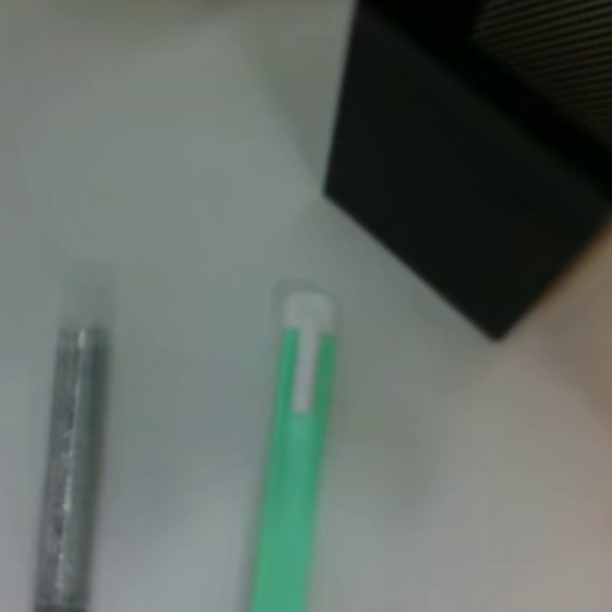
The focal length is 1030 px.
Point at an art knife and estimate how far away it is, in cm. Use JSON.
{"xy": [283, 510], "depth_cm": 29.0}
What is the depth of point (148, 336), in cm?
30.8
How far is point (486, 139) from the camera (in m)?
0.223
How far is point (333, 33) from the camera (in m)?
0.339
